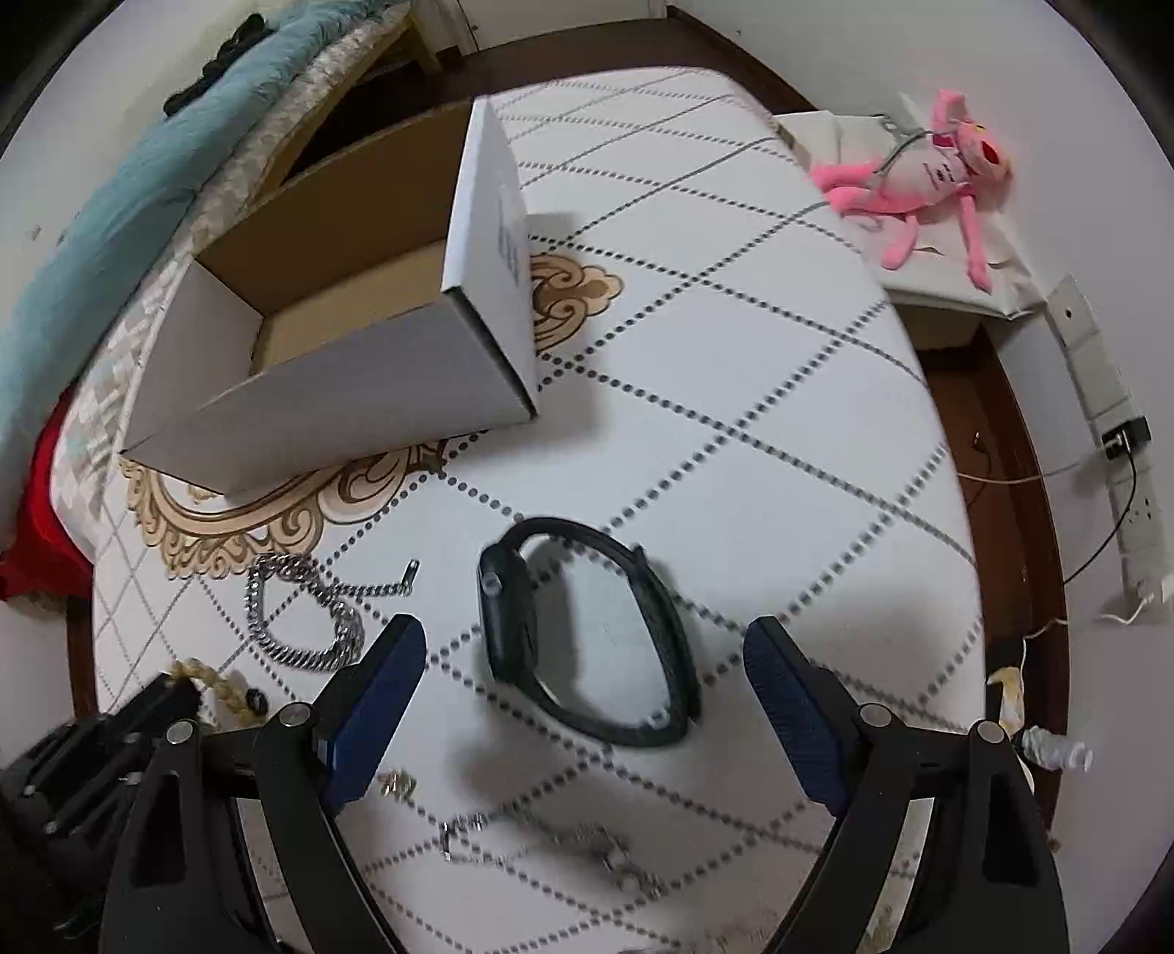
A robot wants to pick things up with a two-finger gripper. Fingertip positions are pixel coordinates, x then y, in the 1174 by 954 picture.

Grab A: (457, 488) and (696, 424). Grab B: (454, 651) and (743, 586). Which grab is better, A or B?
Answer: B

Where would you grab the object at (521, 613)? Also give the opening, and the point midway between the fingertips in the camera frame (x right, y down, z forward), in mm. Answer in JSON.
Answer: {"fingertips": [[482, 666], [716, 604]], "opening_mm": 72, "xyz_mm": [3, 40, 126]}

